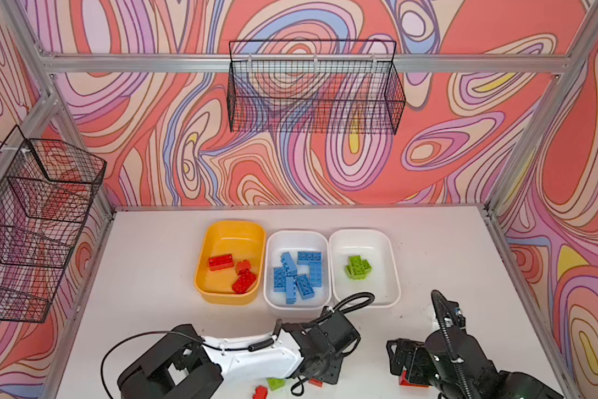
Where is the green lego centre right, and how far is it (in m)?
(360, 273), 1.042 m
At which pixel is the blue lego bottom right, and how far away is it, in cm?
(303, 285), 103.2 cm
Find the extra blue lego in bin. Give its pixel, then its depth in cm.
(304, 287), 103.2 cm
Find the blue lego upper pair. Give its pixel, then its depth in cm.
(289, 268), 106.5 cm
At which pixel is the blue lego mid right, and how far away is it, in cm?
(303, 257), 108.9 cm
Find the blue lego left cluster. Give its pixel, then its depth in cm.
(279, 275), 105.1 cm
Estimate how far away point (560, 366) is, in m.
0.97
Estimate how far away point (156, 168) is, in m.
1.18
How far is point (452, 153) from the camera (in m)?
1.15
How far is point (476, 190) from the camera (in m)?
1.27
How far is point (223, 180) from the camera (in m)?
1.21
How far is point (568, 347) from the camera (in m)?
0.97
